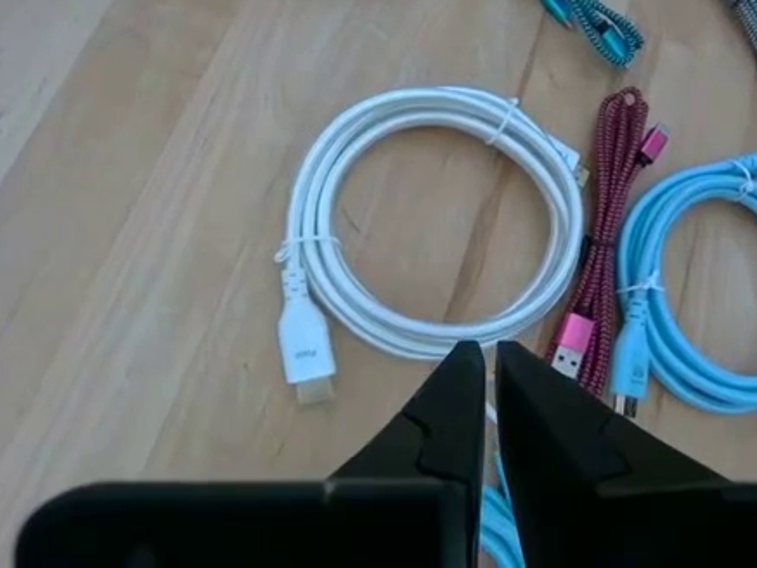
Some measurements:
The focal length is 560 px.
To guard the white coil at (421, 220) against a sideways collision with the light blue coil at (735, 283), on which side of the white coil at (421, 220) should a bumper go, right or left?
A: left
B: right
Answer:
B
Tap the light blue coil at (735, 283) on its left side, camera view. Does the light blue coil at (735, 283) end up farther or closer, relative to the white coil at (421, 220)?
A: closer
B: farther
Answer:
B
